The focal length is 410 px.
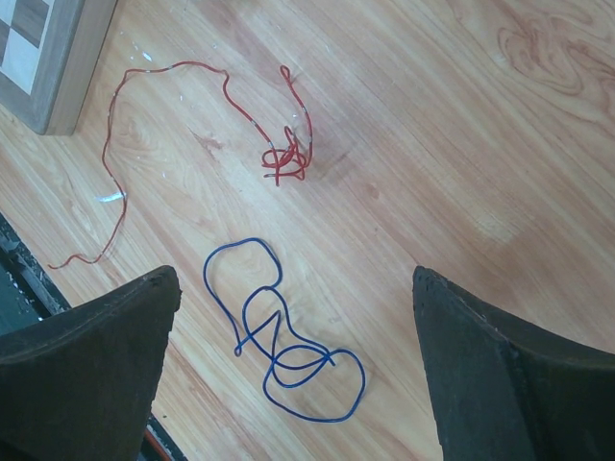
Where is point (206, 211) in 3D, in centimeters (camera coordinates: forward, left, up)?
(27.8, 6.8, 1.3)

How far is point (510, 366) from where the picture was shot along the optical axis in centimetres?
7.3

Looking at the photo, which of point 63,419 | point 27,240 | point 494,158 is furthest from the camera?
point 27,240

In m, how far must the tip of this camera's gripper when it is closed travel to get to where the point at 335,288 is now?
0.106

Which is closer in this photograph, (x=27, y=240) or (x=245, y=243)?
(x=245, y=243)

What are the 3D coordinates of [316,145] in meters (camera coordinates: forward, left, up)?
(0.239, -0.005, 0.049)

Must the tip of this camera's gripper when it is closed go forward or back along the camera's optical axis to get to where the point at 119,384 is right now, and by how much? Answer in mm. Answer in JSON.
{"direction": "back", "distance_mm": 45}

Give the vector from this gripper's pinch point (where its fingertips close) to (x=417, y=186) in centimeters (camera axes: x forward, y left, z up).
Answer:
(7.2, -6.5, 4.1)

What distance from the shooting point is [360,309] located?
24.7 centimetres

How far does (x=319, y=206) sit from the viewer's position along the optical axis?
24.5 centimetres

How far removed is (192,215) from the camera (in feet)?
0.929

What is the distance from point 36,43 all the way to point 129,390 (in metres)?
0.274

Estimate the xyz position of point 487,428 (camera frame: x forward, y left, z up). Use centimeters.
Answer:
(8.4, -3.7, -4.1)

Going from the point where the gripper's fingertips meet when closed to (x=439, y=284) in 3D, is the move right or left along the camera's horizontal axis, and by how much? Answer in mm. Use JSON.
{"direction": "right", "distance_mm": 44}

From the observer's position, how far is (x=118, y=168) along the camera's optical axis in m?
0.301

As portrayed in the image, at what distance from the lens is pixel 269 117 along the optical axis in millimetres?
247

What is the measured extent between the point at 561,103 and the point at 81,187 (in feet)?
1.061

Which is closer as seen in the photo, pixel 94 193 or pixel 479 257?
pixel 479 257

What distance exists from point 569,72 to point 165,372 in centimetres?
32.3

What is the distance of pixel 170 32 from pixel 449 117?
0.599 feet

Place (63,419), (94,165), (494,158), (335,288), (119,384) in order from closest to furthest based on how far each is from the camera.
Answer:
(63,419) → (119,384) → (494,158) → (335,288) → (94,165)

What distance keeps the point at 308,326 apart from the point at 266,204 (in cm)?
8.2

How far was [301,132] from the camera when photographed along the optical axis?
0.791ft

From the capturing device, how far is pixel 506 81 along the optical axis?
196mm

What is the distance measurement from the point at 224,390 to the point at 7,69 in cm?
27.9

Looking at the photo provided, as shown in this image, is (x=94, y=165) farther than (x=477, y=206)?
Yes

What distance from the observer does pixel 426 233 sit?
22.4cm
